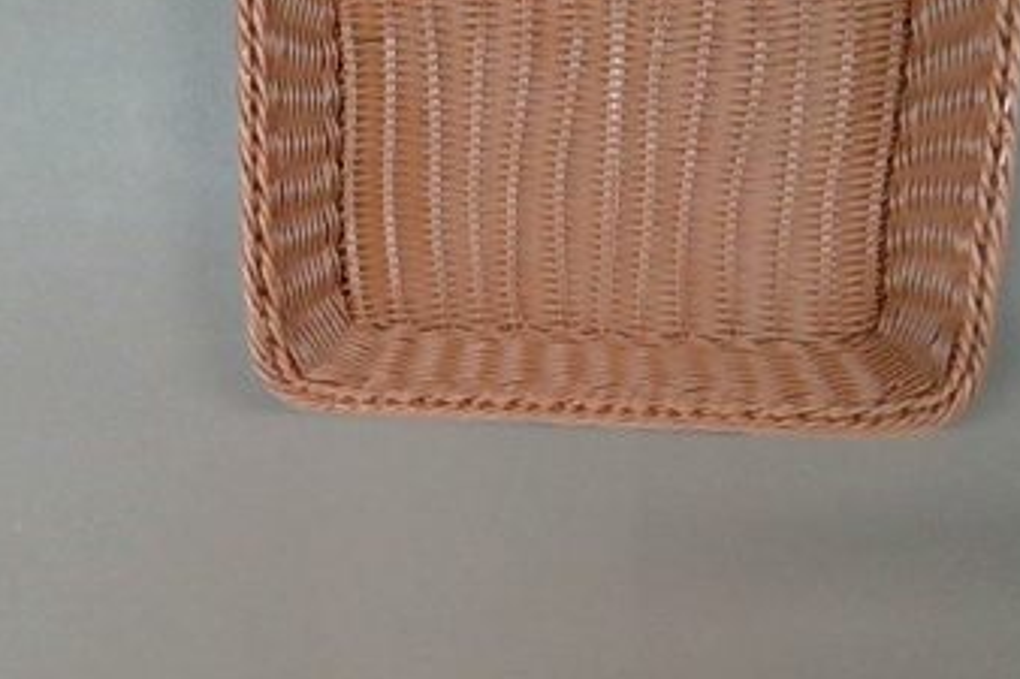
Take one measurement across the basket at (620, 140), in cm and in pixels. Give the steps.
True size: about 34.2 cm
Opposite edges: (242, 146), (1012, 146)
Size in pixels = 1012 - 242 = 770 px
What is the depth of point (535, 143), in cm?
58.3
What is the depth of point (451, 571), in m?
0.65
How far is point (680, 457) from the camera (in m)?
0.62
